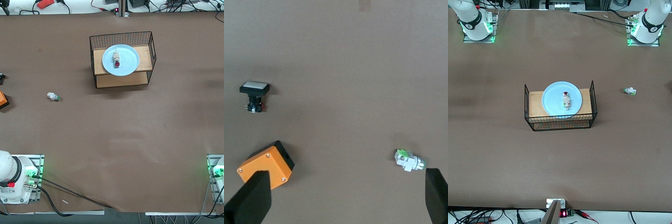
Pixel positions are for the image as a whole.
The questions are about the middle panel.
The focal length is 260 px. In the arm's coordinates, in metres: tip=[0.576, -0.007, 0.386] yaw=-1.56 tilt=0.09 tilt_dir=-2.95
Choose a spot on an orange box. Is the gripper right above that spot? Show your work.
Orange box: at (267, 164)
Where the gripper would land: (358, 73)
Error right in the image ≈ -0.183 m
Error up in the image ≈ -0.168 m
Image right, in the arm's axes = (cos(yaw), sin(yaw)) = (cos(-1.56), sin(-1.56)) = (0.011, -1.000)
Image up, in the arm's axes = (-sin(yaw), cos(yaw)) = (1.000, 0.011)
Move = error right * image right + error up * image up = -0.183 * (0.011, -1.000) + (-0.168) * (1.000, 0.011) = (-0.170, 0.181) m
Goal = tip + move = (0.576, -0.007) + (-0.170, 0.181) = (0.406, 0.174) m
Distance to move = sqrt((-0.170)^2 + 0.181^2) = 0.248 m
Lined up (within 0.02 m)? 0.248 >= 0.02, so no
